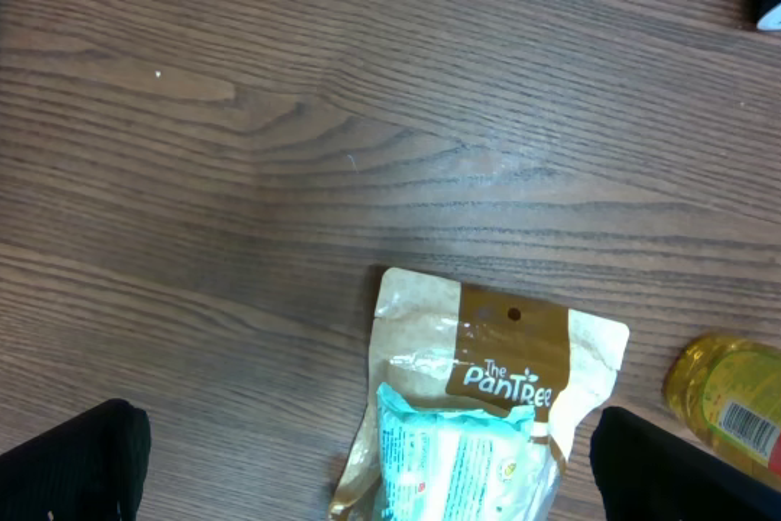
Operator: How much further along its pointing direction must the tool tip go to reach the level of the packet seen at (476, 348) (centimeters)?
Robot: 12.9 centimeters
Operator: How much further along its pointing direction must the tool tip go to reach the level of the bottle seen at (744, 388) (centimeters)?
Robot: 11.1 centimeters
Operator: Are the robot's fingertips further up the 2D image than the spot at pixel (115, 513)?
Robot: yes
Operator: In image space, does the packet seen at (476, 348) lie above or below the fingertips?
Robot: above
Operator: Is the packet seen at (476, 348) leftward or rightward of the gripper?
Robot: right
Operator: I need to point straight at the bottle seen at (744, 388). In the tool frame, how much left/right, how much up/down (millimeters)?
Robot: right 190 millimeters and down 87 millimeters
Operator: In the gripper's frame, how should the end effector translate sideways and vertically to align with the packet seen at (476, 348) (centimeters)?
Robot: right 5.9 centimeters and down 7.5 centimeters
